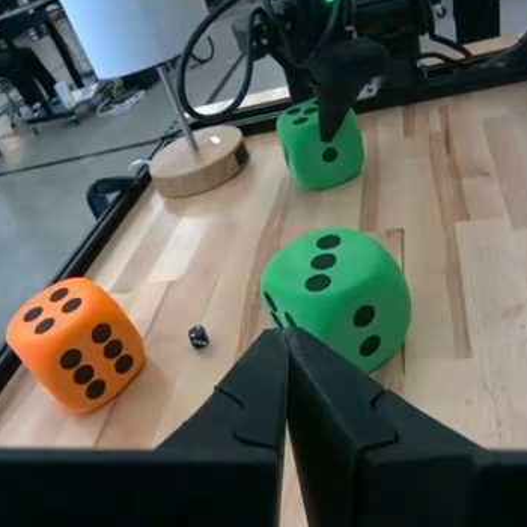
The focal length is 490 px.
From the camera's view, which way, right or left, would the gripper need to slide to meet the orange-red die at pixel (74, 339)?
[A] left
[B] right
[A]
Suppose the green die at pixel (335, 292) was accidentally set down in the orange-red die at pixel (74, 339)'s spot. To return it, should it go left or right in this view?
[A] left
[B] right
[B]
